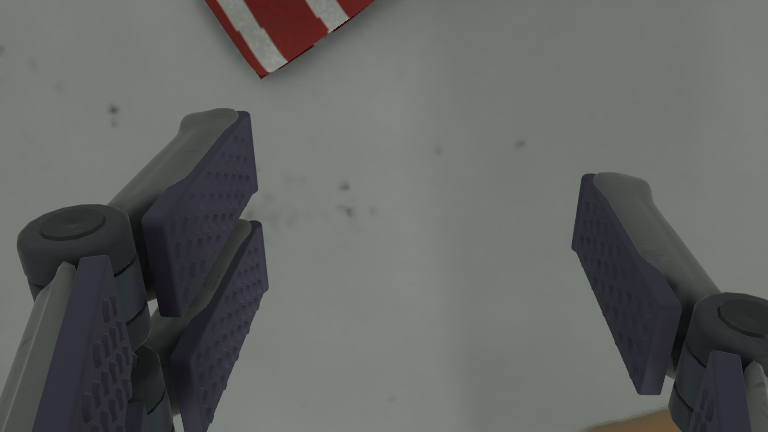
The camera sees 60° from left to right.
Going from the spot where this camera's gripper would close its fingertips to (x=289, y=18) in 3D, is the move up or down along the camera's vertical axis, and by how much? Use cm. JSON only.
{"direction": "up", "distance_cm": 9.1}

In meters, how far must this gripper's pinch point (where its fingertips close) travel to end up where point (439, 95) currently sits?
0.179

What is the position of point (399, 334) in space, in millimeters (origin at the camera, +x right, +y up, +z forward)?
(8, -60, 332)

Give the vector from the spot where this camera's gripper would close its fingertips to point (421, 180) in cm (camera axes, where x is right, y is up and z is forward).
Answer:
(1.1, 2.2, 17.9)

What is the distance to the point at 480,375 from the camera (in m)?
0.331

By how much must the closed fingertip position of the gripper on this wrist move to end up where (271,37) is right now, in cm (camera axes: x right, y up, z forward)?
(-5.6, 8.4, 15.7)

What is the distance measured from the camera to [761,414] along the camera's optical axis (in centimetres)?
7.9

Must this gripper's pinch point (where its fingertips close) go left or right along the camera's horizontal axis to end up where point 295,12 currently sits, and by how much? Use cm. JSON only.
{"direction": "left", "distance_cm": 4.5}

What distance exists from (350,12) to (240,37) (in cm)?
5.0

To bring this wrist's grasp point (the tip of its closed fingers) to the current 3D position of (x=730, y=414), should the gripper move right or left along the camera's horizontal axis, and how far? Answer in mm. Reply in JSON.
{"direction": "right", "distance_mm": 35}

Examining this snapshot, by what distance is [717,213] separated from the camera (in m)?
0.296

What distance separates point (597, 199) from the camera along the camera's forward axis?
13.0cm

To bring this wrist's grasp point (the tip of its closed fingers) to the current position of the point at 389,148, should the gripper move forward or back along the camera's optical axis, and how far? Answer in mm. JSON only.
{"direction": "forward", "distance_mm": 177}

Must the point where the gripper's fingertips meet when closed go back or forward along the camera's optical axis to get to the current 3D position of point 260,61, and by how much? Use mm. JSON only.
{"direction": "forward", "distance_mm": 160}

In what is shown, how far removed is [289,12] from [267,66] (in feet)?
0.083

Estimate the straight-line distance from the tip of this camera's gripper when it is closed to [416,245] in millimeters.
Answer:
187

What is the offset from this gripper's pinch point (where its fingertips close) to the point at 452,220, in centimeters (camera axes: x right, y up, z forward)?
(2.6, 0.3, 18.1)

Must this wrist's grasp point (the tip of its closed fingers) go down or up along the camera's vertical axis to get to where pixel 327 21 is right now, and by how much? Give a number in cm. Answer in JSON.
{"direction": "up", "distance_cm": 9.0}

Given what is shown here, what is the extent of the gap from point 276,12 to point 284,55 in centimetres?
1.9

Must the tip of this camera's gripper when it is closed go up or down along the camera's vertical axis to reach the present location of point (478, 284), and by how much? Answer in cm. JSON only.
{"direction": "down", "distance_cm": 2.8}
